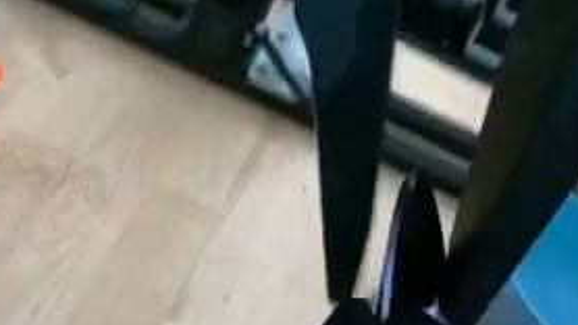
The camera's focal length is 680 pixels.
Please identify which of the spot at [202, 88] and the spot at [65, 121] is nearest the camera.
the spot at [65, 121]
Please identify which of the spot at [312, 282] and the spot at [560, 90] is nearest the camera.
the spot at [560, 90]
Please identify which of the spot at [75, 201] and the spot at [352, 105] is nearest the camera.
the spot at [352, 105]
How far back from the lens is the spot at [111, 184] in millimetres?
431 mm
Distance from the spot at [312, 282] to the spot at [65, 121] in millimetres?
196 mm
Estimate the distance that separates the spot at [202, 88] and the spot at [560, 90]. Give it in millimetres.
441 mm
